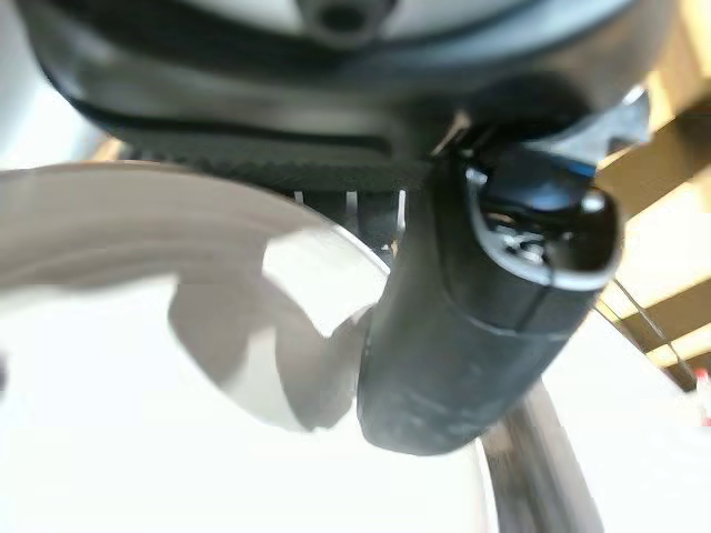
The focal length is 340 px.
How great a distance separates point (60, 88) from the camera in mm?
53

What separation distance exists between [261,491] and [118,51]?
107mm

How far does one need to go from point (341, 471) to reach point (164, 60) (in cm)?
10.8

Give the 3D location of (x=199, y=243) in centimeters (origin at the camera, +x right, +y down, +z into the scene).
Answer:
(-5.7, -1.2, 11.4)

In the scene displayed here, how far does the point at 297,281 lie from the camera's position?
0.12 meters

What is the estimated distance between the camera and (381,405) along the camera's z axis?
0.252 feet

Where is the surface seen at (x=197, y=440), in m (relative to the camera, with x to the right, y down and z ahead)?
(-0.051, 0.047, 0.100)

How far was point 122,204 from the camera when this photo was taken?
0.10 meters

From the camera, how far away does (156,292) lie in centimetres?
11.2

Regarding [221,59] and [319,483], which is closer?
[221,59]

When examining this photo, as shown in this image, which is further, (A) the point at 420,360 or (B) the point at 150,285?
(B) the point at 150,285

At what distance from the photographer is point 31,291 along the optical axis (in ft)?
0.32

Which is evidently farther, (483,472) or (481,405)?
(483,472)

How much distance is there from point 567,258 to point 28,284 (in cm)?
13.3

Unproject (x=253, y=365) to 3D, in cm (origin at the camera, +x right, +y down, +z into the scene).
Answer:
(-3.9, 2.9, 11.4)

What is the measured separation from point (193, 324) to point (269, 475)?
0.05 meters

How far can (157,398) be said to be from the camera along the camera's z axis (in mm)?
102

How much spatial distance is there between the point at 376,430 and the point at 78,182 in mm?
108

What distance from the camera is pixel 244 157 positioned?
64 mm

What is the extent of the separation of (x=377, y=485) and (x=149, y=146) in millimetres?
105

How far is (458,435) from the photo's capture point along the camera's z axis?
0.07 metres
